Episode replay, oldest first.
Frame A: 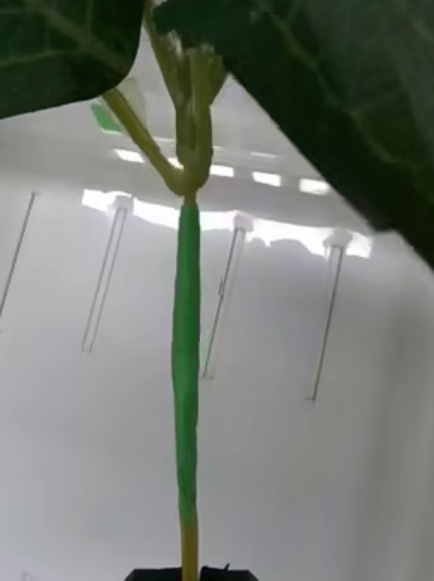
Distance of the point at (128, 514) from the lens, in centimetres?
26.7 cm
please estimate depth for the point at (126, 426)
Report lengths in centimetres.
27.6 cm
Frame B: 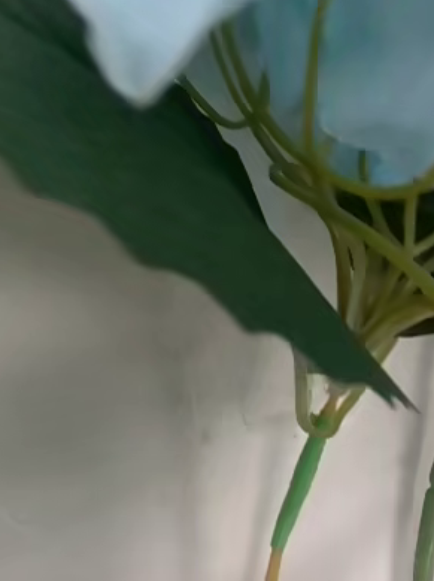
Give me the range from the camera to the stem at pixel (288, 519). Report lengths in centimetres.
14.4 cm
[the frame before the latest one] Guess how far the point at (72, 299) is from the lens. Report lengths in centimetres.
29.2 cm
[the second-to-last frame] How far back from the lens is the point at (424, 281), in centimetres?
27.3 cm
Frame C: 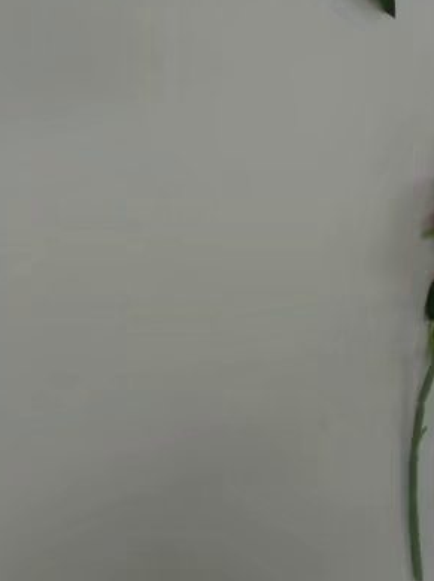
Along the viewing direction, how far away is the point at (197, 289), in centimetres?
34.1 cm
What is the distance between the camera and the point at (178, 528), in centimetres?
33.7 cm
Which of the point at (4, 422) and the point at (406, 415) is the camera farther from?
the point at (406, 415)
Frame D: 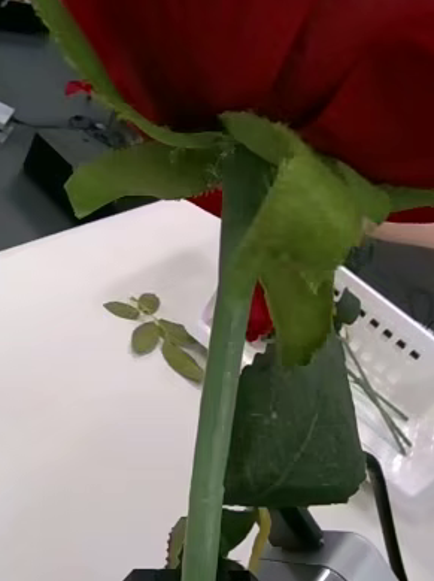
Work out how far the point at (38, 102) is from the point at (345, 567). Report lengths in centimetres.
303.9 cm
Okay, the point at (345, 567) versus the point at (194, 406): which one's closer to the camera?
the point at (345, 567)
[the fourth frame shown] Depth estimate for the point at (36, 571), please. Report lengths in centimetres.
42.6 cm
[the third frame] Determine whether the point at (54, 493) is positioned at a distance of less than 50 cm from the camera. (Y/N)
Y
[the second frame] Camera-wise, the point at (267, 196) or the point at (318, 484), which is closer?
the point at (267, 196)
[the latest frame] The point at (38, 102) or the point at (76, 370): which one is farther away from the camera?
the point at (38, 102)
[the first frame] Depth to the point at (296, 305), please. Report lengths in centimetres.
27.9 cm
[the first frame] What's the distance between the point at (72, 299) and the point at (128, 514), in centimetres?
10.7 cm
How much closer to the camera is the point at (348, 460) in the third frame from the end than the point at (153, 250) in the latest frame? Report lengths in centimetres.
72.3 cm
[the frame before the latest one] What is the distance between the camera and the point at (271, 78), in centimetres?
36.3 cm
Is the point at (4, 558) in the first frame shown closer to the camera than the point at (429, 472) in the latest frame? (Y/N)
Y
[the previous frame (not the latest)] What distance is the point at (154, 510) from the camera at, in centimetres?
33.0 cm
